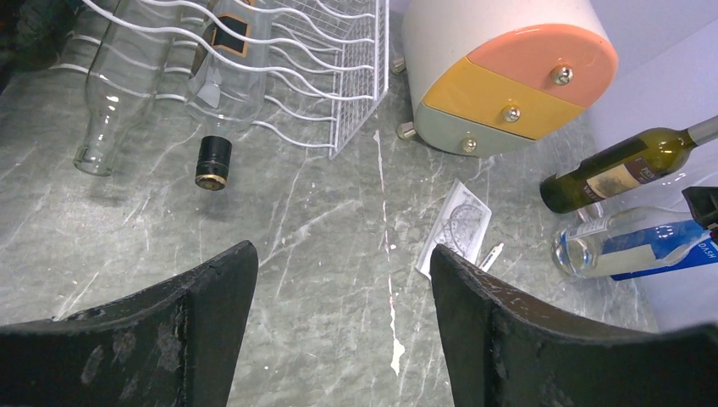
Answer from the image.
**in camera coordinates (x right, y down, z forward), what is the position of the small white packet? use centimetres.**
(15.0, 3.3, 53.8)

